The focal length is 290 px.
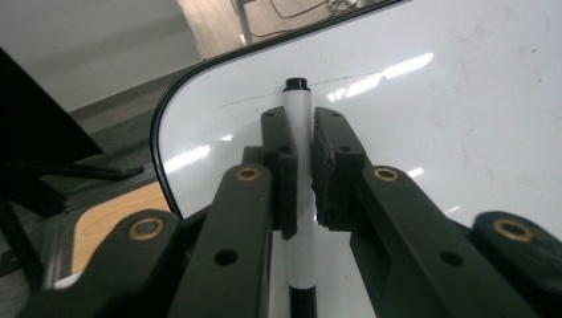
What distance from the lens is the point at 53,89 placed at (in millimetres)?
1389

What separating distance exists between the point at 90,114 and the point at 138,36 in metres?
0.52

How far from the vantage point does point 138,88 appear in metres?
1.52

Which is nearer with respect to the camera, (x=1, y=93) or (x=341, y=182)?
(x=341, y=182)

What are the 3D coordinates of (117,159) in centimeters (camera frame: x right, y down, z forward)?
(-75.9, 0.2, 132.6)

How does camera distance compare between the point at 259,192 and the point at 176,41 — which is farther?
the point at 176,41

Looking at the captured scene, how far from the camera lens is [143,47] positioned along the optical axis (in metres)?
1.36

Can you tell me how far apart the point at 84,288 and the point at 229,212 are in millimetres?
29

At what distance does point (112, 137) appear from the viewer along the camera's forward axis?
1.42 meters

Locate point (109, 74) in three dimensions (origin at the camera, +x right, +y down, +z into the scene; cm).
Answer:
(-85.3, -42.0, 141.8)

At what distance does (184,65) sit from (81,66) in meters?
0.47

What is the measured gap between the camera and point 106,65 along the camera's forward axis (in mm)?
1380

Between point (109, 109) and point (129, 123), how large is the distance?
0.20 metres

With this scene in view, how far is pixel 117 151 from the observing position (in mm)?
1356

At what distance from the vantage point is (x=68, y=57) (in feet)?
4.26

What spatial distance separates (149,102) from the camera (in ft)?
5.04

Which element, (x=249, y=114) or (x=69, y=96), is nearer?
(x=249, y=114)
